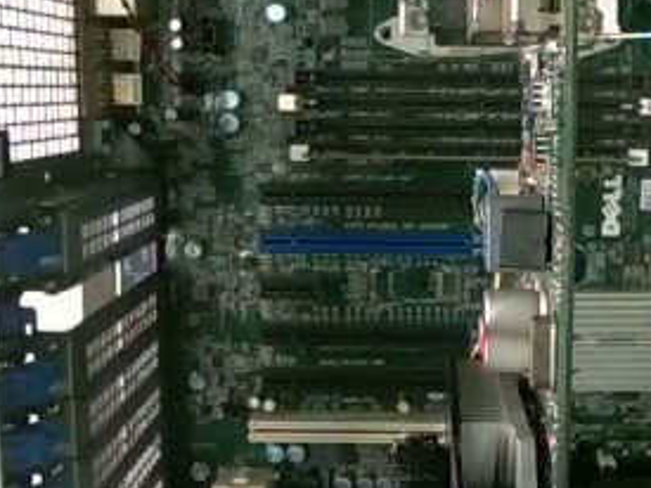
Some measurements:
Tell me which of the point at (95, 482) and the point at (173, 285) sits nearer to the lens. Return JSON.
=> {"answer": "point at (95, 482)"}
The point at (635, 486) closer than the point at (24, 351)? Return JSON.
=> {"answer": false}
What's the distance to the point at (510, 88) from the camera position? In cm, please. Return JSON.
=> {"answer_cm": 38.3}
